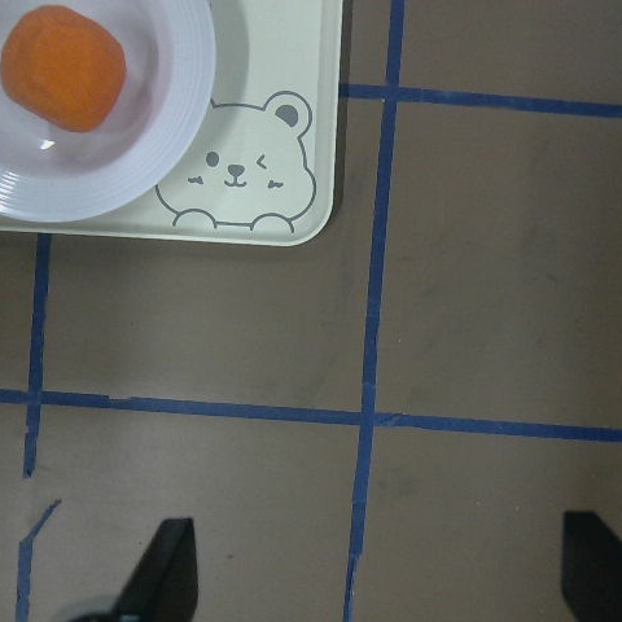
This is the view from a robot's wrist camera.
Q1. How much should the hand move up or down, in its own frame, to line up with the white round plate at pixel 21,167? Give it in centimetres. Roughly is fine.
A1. 13 cm up

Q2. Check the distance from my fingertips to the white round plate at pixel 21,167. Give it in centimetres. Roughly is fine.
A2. about 39 cm

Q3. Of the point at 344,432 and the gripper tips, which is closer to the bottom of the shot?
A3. the gripper tips

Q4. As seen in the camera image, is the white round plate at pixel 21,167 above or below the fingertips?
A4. above

